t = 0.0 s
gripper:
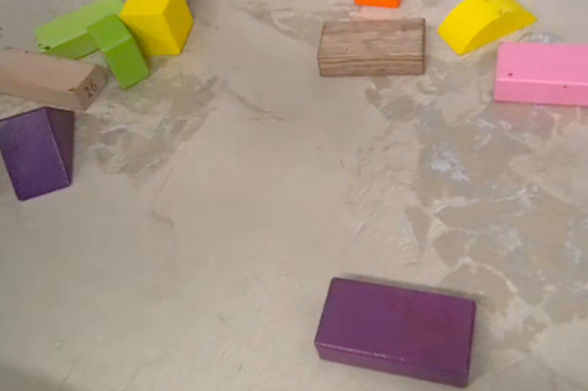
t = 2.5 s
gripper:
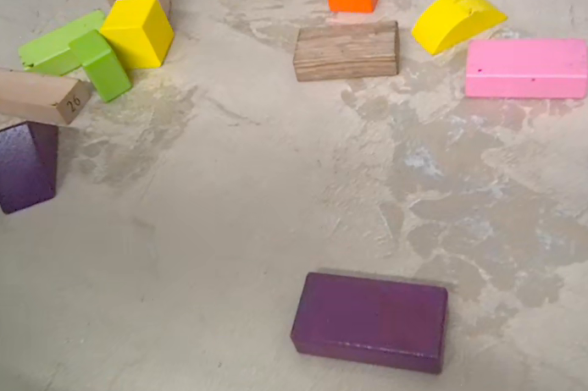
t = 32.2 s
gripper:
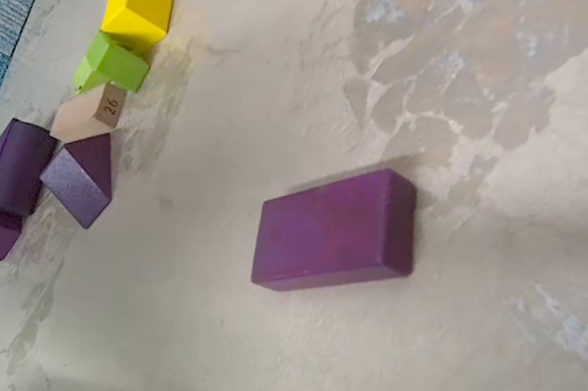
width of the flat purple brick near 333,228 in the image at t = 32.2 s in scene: 3 centimetres
